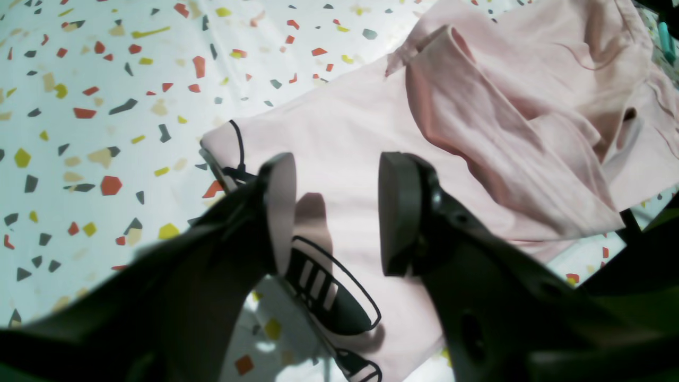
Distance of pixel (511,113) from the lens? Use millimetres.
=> 216 millimetres
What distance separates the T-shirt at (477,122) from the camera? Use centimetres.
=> 22.4 centimetres
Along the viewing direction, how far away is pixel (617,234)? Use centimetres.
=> 24.7 centimetres
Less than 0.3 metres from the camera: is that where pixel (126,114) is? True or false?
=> true
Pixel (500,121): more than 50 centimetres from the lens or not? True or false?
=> false
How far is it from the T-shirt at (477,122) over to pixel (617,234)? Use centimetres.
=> 16.3 centimetres
